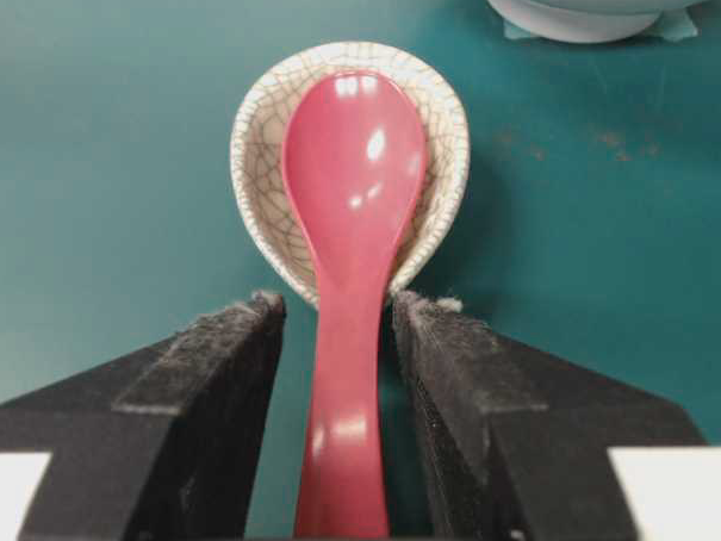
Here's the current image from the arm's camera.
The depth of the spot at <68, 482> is 3.0 in.
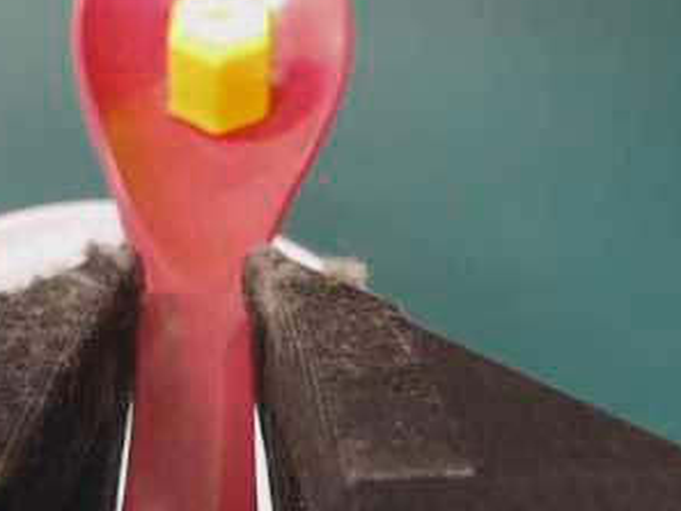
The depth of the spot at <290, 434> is 4.9 in.
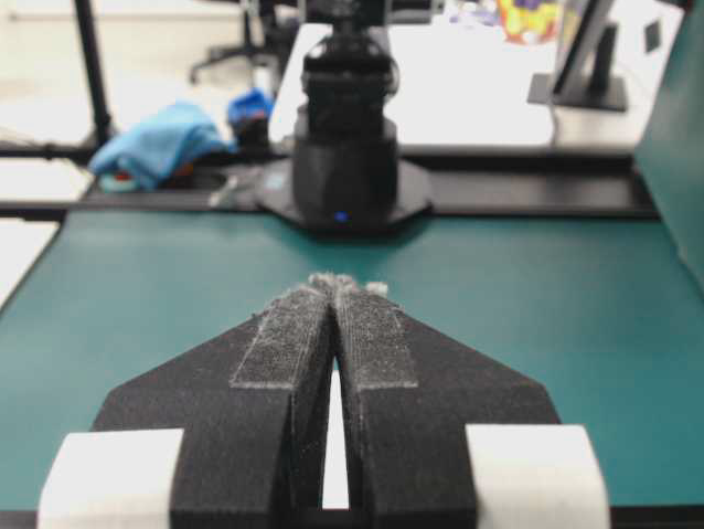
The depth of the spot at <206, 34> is 168.5 in.
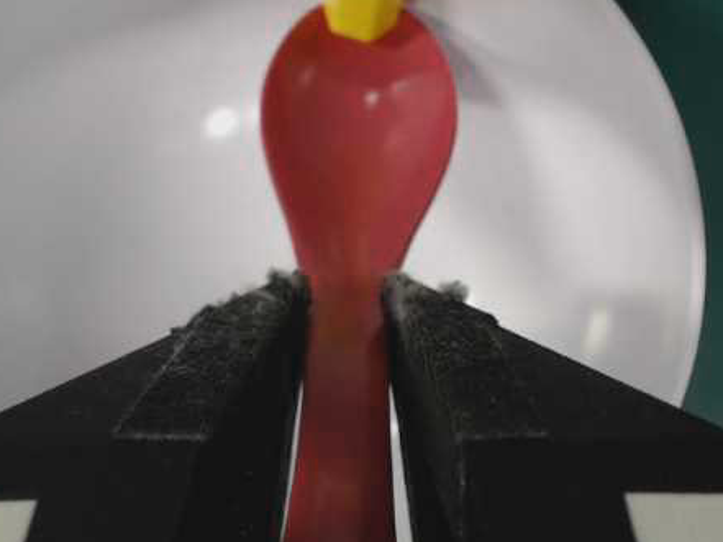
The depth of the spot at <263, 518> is 4.6 in.
